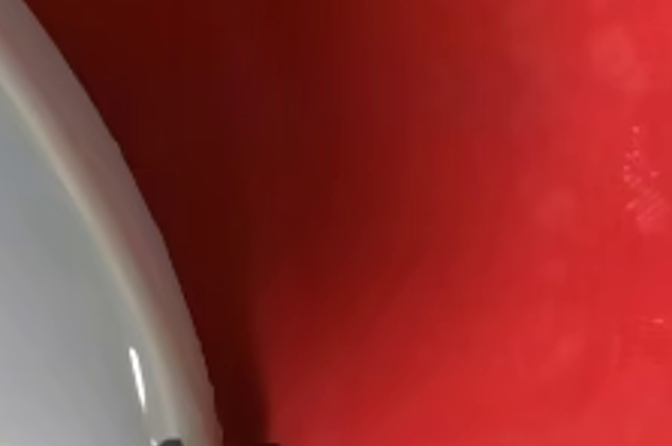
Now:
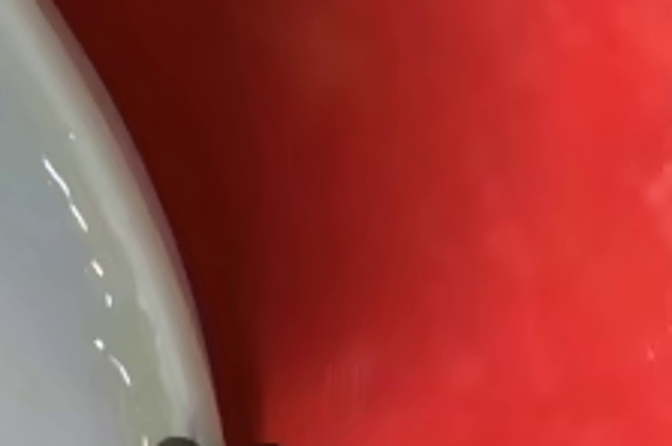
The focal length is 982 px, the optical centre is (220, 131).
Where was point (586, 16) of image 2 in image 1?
out of view
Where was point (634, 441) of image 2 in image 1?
out of view
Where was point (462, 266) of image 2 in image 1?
[557, 81]
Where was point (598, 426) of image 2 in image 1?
out of view
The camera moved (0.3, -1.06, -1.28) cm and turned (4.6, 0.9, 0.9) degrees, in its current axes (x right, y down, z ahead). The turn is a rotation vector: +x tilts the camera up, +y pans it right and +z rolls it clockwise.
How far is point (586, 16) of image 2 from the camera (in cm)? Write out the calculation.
Same point in image 1: out of view, so can't triangulate
Estimated depth ≈ 8.1 cm
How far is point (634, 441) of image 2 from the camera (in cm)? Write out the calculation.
Same point in image 1: out of view, so can't triangulate
Estimated depth ≈ 9.1 cm
